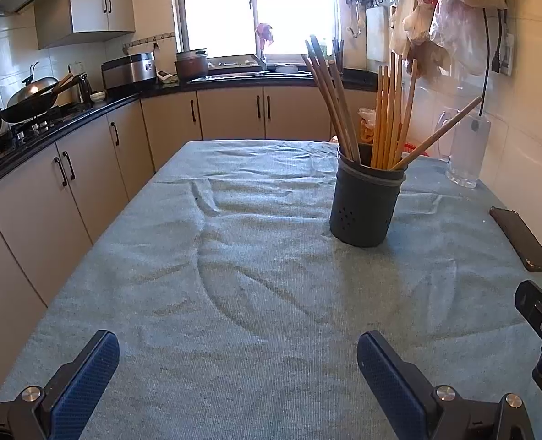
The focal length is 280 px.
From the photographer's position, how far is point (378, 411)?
160mm

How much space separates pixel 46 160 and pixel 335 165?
0.969m

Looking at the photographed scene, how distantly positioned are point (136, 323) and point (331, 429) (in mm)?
187

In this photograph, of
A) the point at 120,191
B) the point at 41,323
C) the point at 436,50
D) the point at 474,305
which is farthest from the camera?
the point at 120,191

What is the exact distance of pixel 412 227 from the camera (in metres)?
0.359

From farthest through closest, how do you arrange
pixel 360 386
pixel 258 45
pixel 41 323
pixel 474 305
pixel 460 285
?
pixel 258 45 → pixel 460 285 → pixel 474 305 → pixel 41 323 → pixel 360 386

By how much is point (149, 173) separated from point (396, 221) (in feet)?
5.272

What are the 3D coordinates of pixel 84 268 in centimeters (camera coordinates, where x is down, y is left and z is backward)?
(5.3, 21.7, -27.4)

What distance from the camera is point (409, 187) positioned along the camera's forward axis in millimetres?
461

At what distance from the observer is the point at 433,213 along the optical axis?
39.4cm

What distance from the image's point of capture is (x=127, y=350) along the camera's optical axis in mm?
194

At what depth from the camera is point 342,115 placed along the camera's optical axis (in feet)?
0.925

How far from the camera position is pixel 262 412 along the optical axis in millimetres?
162

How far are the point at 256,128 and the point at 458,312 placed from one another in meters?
1.459

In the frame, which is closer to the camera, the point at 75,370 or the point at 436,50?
the point at 75,370

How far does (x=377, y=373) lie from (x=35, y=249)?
1069 millimetres

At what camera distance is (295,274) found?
28.2 cm

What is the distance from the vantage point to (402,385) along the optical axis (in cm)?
7.0

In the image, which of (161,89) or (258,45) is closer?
(161,89)

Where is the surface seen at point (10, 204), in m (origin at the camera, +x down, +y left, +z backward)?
(-0.080, 0.814, -0.607)

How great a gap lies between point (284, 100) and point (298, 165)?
1068 millimetres

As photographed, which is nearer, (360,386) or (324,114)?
(360,386)

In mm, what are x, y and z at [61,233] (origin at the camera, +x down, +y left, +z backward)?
(30, 807, -872)
